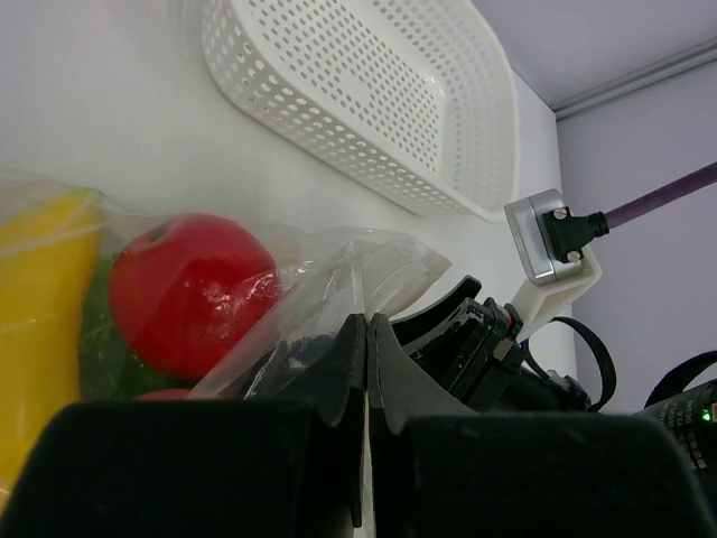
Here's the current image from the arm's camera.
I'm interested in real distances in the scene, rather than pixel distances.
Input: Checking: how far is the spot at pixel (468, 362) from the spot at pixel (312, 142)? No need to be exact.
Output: 0.23 m
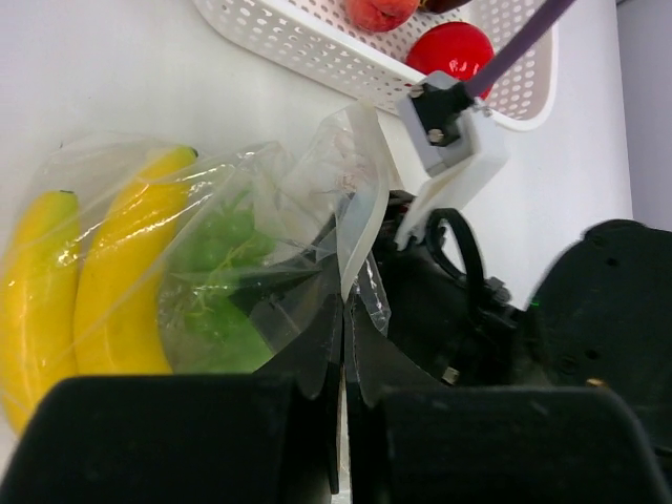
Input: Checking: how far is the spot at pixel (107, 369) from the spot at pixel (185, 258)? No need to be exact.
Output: 0.07 m
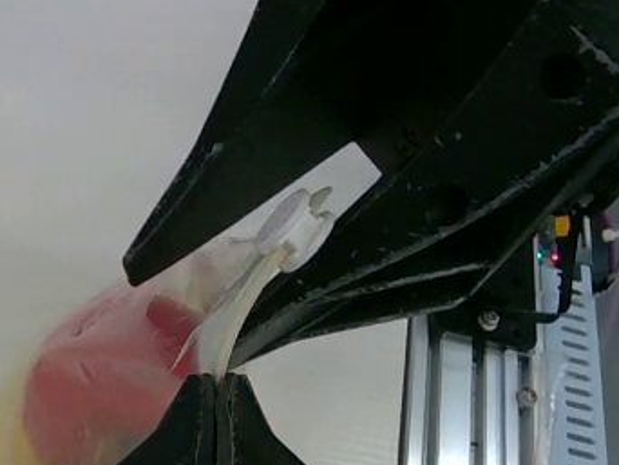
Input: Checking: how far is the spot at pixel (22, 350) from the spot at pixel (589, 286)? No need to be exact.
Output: 0.39 m
